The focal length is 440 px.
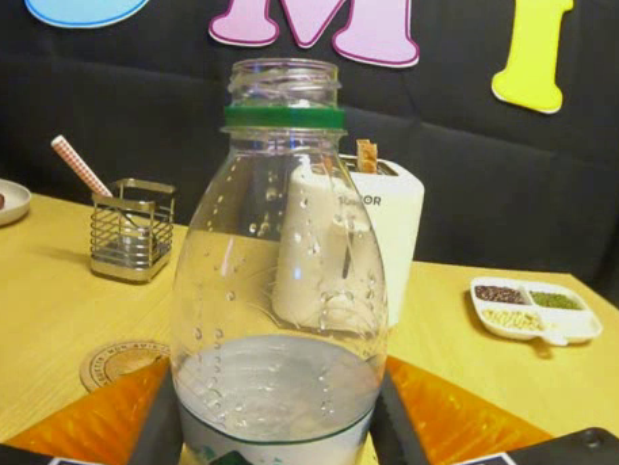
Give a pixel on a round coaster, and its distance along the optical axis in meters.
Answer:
[117,362], 0.270 meters

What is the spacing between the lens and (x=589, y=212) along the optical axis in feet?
2.410

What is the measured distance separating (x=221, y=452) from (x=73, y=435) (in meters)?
0.040

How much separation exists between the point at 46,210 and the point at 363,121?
20.81 inches

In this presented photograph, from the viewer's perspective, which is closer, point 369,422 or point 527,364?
point 369,422

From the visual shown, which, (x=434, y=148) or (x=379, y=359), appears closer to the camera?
(x=379, y=359)

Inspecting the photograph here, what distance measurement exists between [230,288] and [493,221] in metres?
0.719

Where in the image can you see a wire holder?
(133, 229)

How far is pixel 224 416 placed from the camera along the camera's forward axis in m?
0.105

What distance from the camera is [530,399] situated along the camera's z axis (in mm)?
299

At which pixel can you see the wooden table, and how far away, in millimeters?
[23, 309], 317 millimeters

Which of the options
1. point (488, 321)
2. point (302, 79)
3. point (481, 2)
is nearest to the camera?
point (302, 79)

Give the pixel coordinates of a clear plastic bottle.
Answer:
[275, 309]

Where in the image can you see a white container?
(379, 221)

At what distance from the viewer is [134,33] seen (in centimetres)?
62.5

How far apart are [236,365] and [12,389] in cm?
21.3

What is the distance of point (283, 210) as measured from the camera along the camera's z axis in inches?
4.02

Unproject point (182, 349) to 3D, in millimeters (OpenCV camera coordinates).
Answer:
(-33, 36, 111)

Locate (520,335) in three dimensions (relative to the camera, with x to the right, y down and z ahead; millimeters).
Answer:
(213, 125, 405)

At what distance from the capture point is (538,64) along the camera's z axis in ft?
2.125

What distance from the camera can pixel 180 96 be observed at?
66.2cm

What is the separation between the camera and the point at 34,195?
0.682 m
